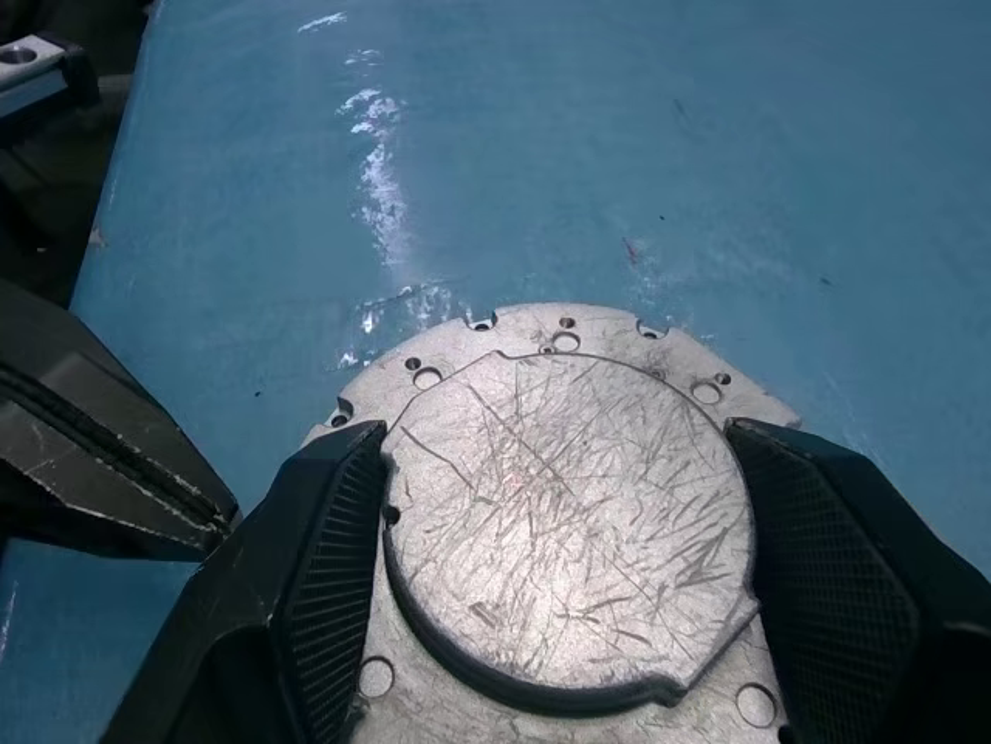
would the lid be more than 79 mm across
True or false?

false

